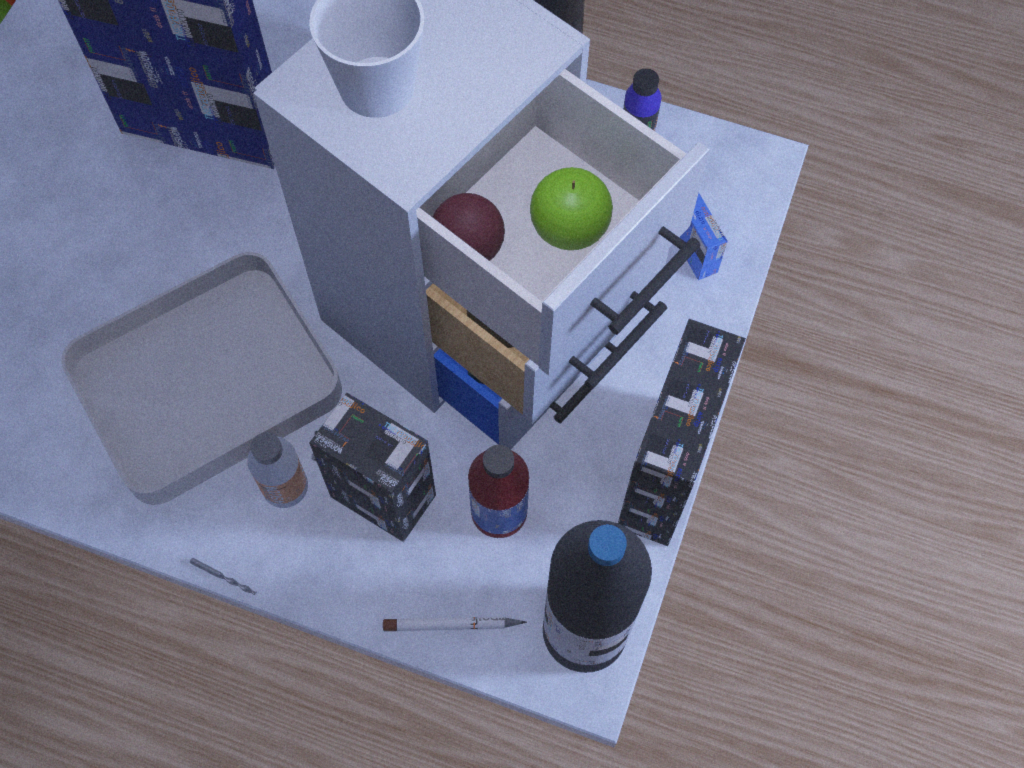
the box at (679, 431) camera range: 3.8 feet
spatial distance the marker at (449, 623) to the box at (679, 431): 1.0 feet
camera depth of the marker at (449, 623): 4.2 feet
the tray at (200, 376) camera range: 4.6 feet
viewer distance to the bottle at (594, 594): 3.4 feet
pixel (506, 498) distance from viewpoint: 4.0 feet
